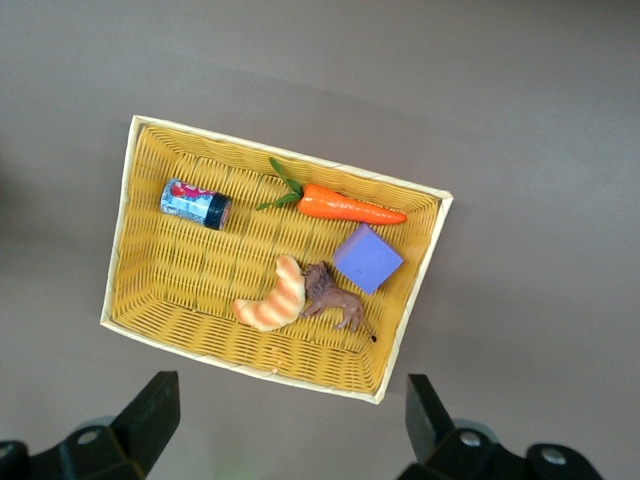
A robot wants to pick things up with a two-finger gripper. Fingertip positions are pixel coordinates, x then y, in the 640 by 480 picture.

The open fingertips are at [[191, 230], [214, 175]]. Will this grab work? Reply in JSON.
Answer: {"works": true}

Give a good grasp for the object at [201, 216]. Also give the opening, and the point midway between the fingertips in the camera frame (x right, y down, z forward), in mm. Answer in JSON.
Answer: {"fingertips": [[194, 225], [207, 179]], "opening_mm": 64, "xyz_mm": [-160, -50, 507]}

